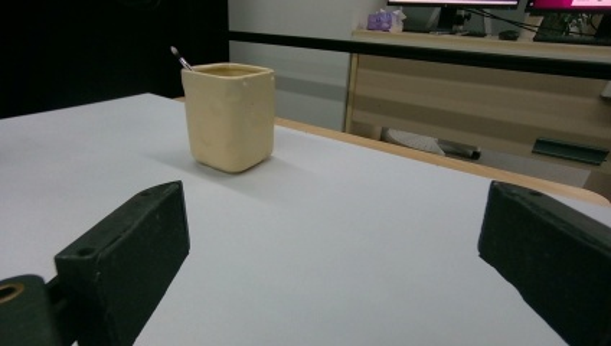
To grasp the cup, the gripper must open about 0.094 m.
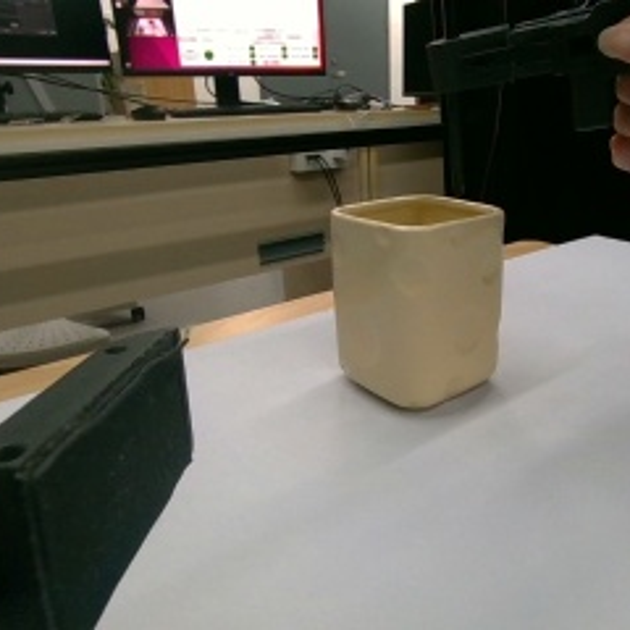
To grasp the cream square cup, the gripper must open about 0.096 m.
